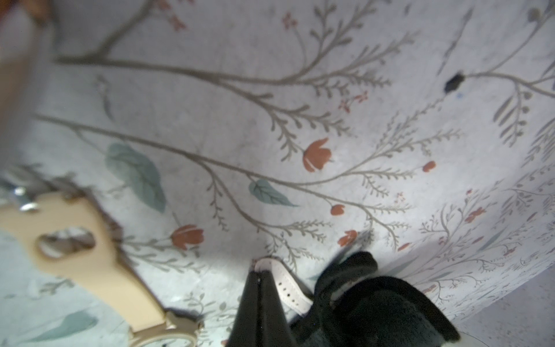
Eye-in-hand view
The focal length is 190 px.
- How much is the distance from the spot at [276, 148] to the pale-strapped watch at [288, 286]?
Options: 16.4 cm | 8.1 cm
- 8.1 cm
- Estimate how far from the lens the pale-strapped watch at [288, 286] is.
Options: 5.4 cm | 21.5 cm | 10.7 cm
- 10.7 cm
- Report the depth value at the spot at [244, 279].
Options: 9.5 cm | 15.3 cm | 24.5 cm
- 9.5 cm
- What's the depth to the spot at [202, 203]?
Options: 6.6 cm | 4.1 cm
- 6.6 cm
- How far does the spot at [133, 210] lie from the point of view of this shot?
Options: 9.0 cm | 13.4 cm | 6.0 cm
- 6.0 cm
